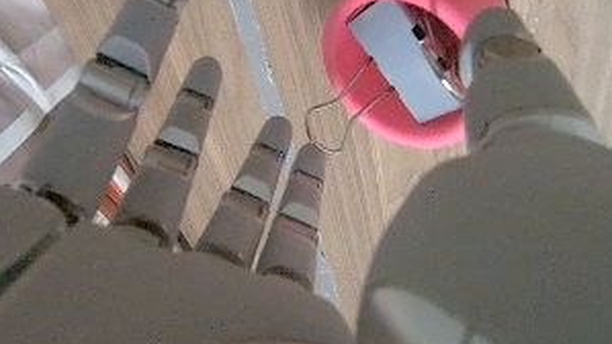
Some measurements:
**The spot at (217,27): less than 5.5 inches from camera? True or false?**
false

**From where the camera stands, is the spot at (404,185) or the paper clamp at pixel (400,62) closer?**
the paper clamp at pixel (400,62)

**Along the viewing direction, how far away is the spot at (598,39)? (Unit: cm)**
17.5 centimeters

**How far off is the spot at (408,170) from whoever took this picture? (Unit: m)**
0.279 meters

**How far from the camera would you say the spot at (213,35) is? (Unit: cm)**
29.6 centimeters

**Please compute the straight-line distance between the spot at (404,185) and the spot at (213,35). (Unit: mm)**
153 millimeters

